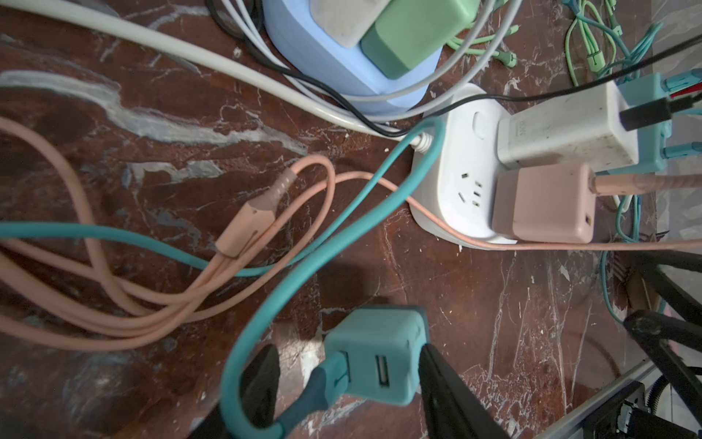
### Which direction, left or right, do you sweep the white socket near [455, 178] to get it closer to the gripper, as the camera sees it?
left

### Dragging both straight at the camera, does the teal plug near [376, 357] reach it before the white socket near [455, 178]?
yes

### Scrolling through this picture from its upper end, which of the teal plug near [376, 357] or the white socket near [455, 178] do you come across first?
the white socket

